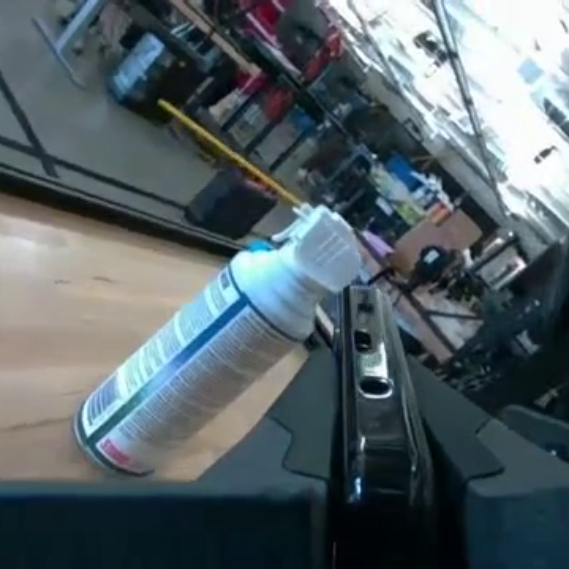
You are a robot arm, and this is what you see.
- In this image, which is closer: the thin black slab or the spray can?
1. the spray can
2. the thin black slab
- 2. the thin black slab
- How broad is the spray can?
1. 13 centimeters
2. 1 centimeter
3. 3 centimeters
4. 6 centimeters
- 4. 6 centimeters
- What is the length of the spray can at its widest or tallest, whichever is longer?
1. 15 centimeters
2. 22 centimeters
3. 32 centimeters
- 2. 22 centimeters
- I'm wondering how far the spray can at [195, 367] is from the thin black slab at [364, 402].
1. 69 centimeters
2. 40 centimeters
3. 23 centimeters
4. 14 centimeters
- 3. 23 centimeters
